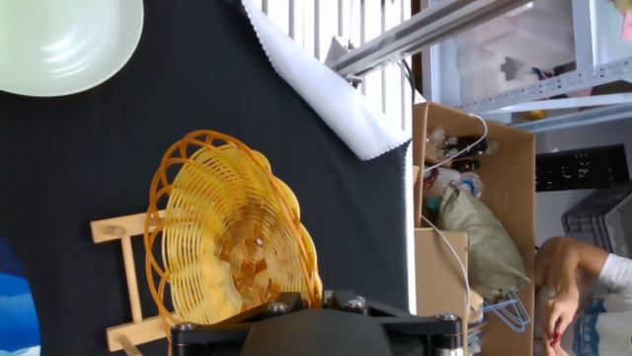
[request] Is pixel [400, 260] in front of pixel [608, 136], as seen from the camera? Yes or no?
[reply] yes
[request] What is the depth value of pixel [499, 86] (centimetres)? No need to be exact. Number only.
[reply] 171
[request] quick q: pixel [338, 93] under 30 centimetres from the cam? Yes or no?
[reply] no
[request] how far is pixel [374, 35] from pixel [259, 69] in real life
[centimetres] No need to be exact. Number only.
[reply] 21
[request] Give the depth of pixel [576, 93] relative to the camera. [centimetres] No need to be exact. Number only.
[reply] 164
[request] For the log: distance between pixel [608, 136] and pixel [338, 93] (centimetres)? No need to be exact. Number only.
[reply] 280
[request] quick q: pixel [374, 35] under 30 centimetres from the cam? Yes or no?
[reply] no
